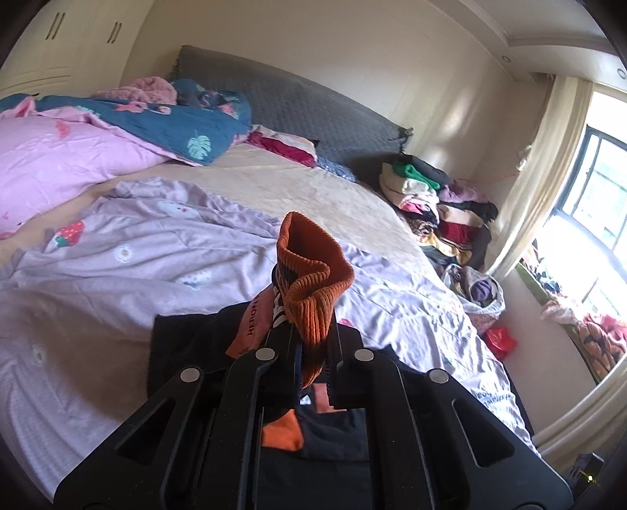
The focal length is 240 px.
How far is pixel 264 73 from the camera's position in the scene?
1.510 m

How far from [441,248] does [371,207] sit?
73.7 centimetres

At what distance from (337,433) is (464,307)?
4.795ft

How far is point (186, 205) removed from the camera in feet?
1.639

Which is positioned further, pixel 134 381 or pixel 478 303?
pixel 478 303

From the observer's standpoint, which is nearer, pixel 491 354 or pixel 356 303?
pixel 356 303

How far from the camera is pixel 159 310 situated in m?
0.285

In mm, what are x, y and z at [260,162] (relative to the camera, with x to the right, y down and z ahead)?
(-271, -460, 1184)

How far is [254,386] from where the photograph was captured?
6.1 centimetres

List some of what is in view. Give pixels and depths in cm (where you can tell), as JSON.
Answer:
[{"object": "teal leaf-print quilt", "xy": [184, 122], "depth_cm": 69.1}, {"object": "pink duvet", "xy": [59, 157]}, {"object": "bright window", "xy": [592, 196]}, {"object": "grey quilted headboard", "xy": [298, 102], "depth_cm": 164.4}, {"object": "orange cuff", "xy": [314, 275], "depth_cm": 11.2}]

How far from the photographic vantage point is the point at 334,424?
24.9 centimetres

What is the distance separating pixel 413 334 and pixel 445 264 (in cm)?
140.6

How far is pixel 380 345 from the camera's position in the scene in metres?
0.436

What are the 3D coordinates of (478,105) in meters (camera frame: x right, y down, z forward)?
(1.792, -1.563, 1.798)

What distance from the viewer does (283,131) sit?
1714 mm

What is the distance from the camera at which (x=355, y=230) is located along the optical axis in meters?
0.941

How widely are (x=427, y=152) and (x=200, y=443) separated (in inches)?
102.30

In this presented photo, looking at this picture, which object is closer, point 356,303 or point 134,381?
point 134,381
